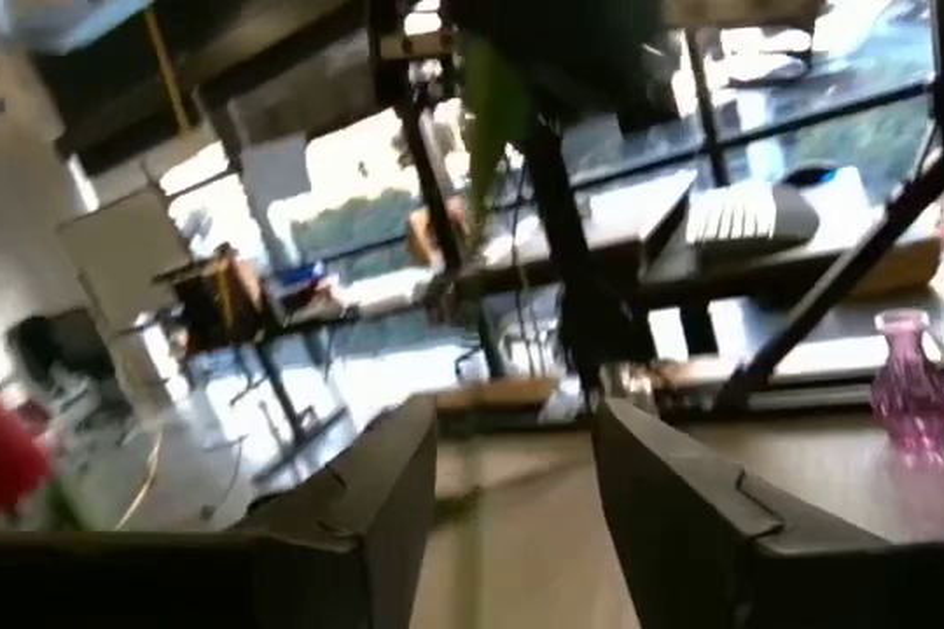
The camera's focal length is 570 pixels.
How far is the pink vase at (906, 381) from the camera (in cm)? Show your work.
Real size ≈ 12.5 cm
Endpoints: (882, 314), (932, 450)
Size in the image = √((932 − 882)² + (450 − 314)²) = 145 px
Distance from the camera = focal length × real size / size in the image = 570 × 12.5 / 145 = 49.1 cm
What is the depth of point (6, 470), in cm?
19.4
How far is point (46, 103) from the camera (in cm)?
405.2
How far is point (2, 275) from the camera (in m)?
3.896
